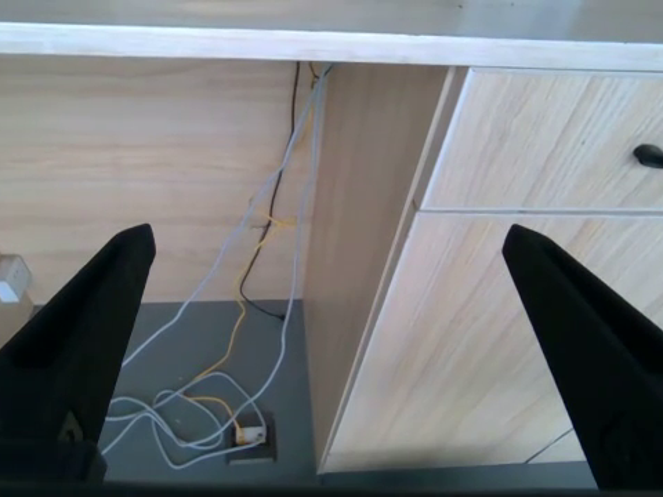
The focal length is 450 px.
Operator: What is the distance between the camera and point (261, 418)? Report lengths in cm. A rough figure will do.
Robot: 109 centimeters.
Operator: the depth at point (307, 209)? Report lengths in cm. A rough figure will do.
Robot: 106 centimeters.
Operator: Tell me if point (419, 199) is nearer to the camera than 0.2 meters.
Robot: No.
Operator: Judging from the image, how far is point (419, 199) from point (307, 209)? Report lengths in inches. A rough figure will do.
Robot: 27 inches.
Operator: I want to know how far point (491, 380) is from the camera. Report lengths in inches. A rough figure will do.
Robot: 26 inches.
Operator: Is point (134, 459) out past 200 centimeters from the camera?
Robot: No.
